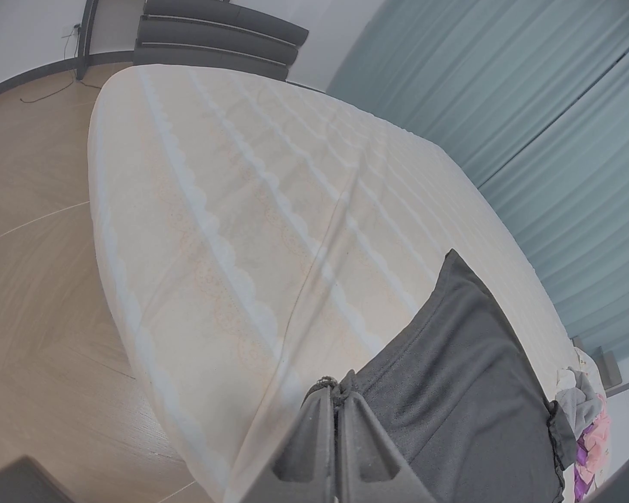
<question>Is point (204, 309) less than 0.25m out from the lens? Return a boolean.</question>
<answer>True</answer>
<question>Estimate the distance between the camera and point (415, 86). Reply in plain English.</question>
<answer>Point (415, 86) is at a depth of 1.385m.</answer>
<question>depth of point (310, 365)
Reply in plain English.</question>
<answer>From where the picture was taken, point (310, 365) is about 0.136m away.</answer>
<question>Would you say point (377, 238) or point (292, 392) is farther from the camera? Reply in plain English.</question>
<answer>Of point (377, 238) and point (292, 392), the one with the larger depth is point (377, 238).</answer>
<question>So how far away from us is point (227, 105) in this picture? Reply in plain English.</question>
<answer>The depth of point (227, 105) is 0.282m.</answer>
<question>Point (169, 230): more than 0.4m from the lens or not? Return a boolean.</question>
<answer>False</answer>
<question>Can you measure point (377, 238) to point (310, 365)? Reply in plain English.</question>
<answer>Between point (377, 238) and point (310, 365), the distance is 0.168m.</answer>
